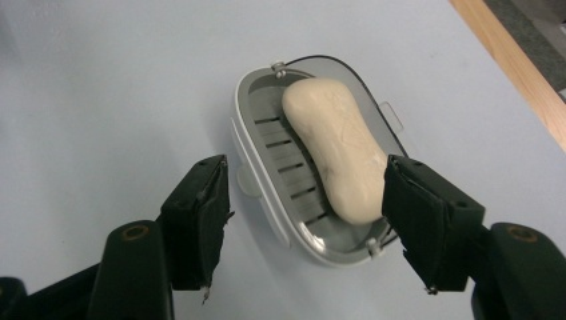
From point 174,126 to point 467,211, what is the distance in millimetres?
195

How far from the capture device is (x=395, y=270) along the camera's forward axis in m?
0.200

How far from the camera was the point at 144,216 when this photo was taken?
0.638ft

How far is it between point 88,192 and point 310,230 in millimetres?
152

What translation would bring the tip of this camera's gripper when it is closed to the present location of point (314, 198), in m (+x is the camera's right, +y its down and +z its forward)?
(0.009, 0.015, 0.052)

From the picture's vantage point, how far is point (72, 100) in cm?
21.1

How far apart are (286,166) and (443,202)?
3.99 inches

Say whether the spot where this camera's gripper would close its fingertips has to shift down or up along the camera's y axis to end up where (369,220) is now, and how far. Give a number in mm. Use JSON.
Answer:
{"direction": "down", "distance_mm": 27}

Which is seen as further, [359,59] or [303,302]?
[359,59]

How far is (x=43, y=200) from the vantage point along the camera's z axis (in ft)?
0.625

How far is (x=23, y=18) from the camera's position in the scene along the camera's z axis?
0.226 meters

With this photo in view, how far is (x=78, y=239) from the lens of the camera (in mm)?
186

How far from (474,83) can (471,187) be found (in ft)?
0.313

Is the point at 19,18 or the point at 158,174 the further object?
the point at 19,18

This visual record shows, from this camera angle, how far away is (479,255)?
2.62 inches

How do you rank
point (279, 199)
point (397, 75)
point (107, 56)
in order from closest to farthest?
1. point (279, 199)
2. point (107, 56)
3. point (397, 75)

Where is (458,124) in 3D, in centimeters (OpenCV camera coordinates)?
(14.6, -2.9, 23.9)

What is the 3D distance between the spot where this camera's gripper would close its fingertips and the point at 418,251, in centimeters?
4.7

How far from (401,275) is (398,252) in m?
0.015

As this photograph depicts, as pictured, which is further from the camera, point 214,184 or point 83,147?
point 83,147

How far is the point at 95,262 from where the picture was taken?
0.184 metres

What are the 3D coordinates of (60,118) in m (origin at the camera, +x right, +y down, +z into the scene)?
(-0.159, -0.030, 0.207)

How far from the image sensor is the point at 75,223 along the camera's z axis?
189mm

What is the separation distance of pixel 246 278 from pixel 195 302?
0.034 metres

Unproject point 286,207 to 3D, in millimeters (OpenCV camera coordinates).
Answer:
(2, 23, 143)

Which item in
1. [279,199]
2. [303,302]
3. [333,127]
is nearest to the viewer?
[279,199]

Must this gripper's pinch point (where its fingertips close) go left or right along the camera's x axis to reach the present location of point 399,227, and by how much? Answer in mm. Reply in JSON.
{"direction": "right", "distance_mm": 28}
